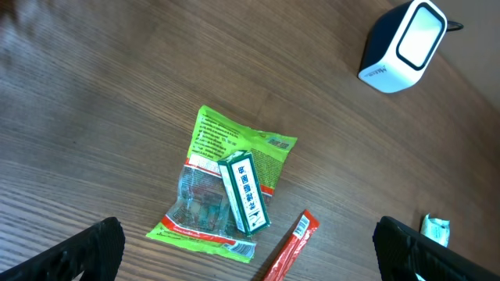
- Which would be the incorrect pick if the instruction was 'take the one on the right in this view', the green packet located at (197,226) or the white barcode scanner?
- the green packet
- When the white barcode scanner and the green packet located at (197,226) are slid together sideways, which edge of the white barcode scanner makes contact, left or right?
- left
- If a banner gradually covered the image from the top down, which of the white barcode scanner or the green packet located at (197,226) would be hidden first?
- the white barcode scanner
